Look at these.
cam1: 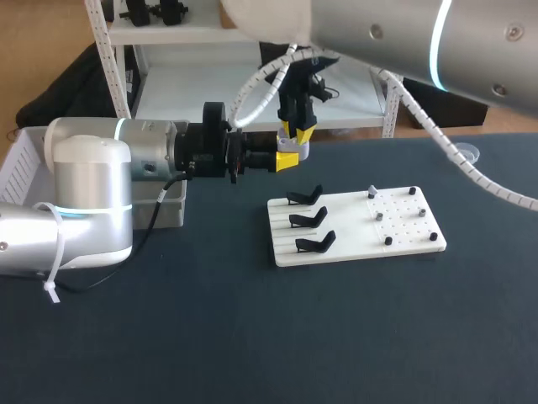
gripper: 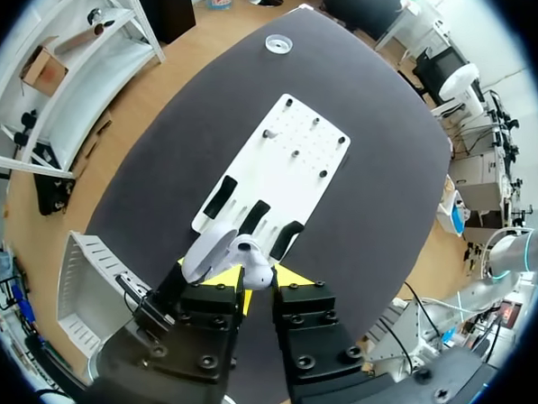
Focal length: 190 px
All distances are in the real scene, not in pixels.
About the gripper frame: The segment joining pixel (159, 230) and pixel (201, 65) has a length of 126.5 cm.
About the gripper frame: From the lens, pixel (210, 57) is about 102.3 cm away.
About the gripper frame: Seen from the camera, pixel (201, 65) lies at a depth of 101.5 cm.
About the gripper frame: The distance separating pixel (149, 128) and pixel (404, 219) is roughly 58.2 cm.
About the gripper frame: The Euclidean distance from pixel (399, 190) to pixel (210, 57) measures 139.8 cm.
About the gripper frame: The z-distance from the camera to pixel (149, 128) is 29.1 cm.
